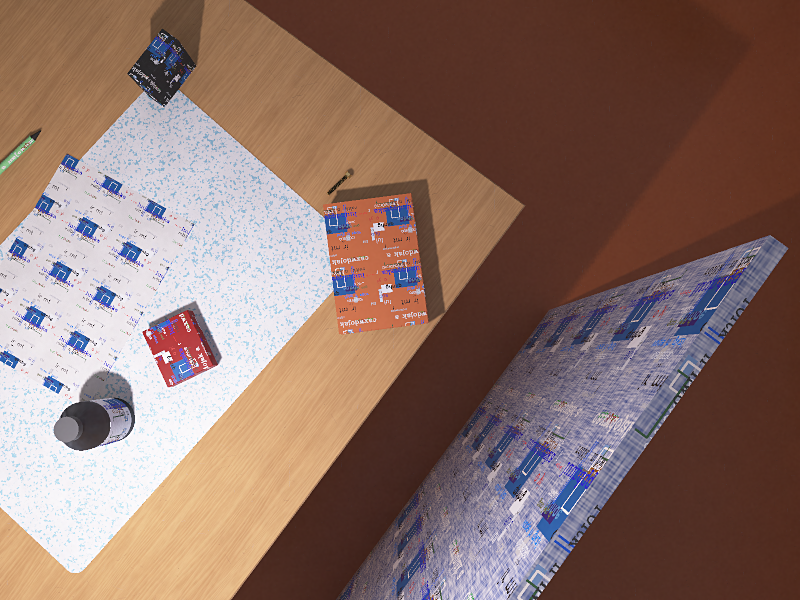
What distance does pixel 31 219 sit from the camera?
1069mm

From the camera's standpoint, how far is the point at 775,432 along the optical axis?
1687mm

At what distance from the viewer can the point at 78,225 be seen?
1.068 meters

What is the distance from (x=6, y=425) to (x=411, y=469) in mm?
877

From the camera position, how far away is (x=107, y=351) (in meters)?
1.054

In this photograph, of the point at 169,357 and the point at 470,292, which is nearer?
the point at 169,357

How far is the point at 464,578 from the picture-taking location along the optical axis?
83.0 cm

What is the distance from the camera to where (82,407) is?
936mm

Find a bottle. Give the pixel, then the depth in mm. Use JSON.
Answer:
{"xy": [94, 423], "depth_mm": 930}

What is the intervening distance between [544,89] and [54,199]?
111.9 centimetres

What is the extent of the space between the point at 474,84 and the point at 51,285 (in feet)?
3.501

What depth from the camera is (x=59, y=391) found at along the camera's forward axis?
3.444ft

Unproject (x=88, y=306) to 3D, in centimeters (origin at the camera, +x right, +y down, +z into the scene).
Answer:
(-43.5, 0.9, 105.9)

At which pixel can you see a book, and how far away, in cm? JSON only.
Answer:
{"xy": [375, 264], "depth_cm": 103.1}

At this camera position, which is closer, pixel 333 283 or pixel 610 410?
pixel 610 410

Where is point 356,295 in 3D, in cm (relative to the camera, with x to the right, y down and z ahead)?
(-5.9, -0.6, 102.8)

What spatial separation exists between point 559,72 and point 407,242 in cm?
92.0

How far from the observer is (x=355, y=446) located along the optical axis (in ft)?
5.534
